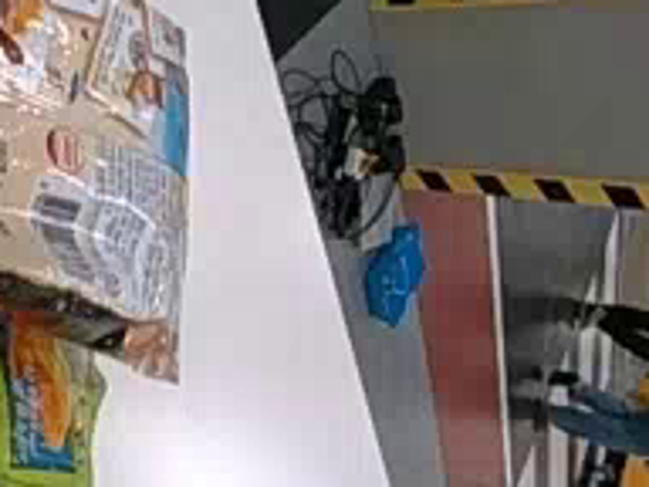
Q: How far does the camera sit from the spot at pixel (224, 451)?
A: Its depth is about 0.50 m.
Q: How far does the camera sit from the spot at pixel (390, 174)?
A: Its depth is about 2.35 m.
Q: How far does the camera sit from the spot at pixel (447, 309)?
A: Its depth is about 3.55 m.
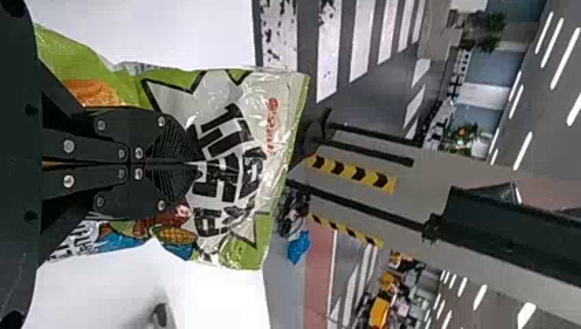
Q: How far does the camera sit from the spot at pixel (436, 23)?
A: Its depth is about 5.86 m.
Q: How far does the camera sit from the spot at pixel (520, 277)?
A: Its depth is about 2.10 m.
Q: How far does the camera sit from the spot at pixel (314, 103)?
A: Its depth is about 2.56 m.
